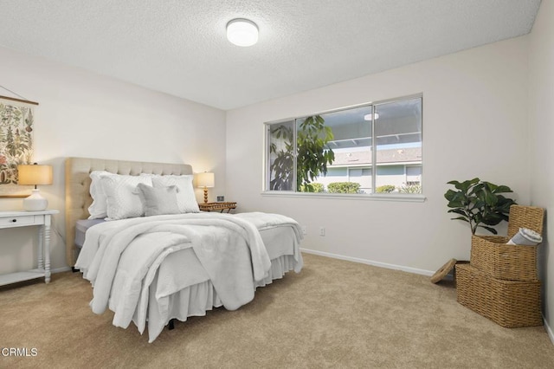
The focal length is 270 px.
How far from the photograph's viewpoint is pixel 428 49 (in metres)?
2.87

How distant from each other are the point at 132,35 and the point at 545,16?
3467mm

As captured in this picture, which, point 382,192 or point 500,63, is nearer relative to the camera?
point 500,63

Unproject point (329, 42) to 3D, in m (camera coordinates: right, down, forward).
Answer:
(0.53, -1.44, 2.76)

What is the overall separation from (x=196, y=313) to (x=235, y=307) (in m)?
0.31

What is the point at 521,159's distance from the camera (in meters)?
2.58

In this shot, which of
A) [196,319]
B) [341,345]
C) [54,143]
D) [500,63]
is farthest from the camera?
[54,143]

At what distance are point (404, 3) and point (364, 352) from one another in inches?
101

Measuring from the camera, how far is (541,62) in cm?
216

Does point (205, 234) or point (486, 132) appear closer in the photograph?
point (205, 234)

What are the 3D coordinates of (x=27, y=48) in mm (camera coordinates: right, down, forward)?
(-2648, -1437, 2879)

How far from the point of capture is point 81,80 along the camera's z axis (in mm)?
3377

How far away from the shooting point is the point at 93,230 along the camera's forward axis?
8.11 feet

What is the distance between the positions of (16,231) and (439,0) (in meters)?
4.55

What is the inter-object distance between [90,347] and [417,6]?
3.41 meters

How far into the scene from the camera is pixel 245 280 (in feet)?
7.27

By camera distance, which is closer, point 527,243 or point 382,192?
point 527,243

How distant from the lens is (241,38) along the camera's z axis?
2.43 metres

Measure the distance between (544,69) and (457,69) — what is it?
3.01ft

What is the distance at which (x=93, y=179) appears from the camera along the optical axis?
3229mm

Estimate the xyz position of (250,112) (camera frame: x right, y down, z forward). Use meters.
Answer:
(-0.48, -1.30, 4.90)

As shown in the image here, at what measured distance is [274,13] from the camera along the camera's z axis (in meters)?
2.29

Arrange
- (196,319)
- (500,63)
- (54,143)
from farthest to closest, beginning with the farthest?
(54,143), (500,63), (196,319)
